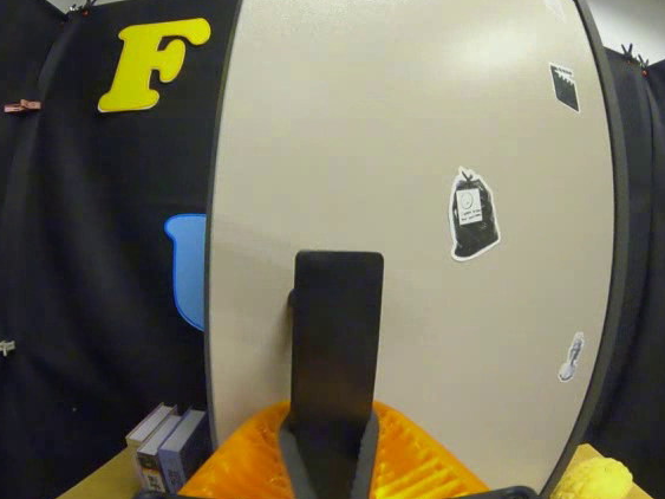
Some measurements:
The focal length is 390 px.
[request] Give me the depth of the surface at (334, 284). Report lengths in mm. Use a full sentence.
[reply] Seen from the camera, the surface at (334, 284) lies at a depth of 126 millimeters.
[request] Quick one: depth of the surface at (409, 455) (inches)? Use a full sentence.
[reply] The surface at (409, 455) sits 3.9 inches from the camera.
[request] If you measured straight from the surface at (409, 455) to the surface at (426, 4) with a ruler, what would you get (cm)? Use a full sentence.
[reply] A string stretched from the surface at (409, 455) to the surface at (426, 4) would measure 27.1 centimeters.
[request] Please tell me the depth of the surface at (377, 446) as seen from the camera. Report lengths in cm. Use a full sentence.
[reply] The surface at (377, 446) sits 10.7 centimeters from the camera.
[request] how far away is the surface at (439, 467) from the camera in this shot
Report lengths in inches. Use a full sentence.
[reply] The z-distance from the camera to the surface at (439, 467) is 3.6 inches.
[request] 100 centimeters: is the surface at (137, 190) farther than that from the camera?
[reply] No.
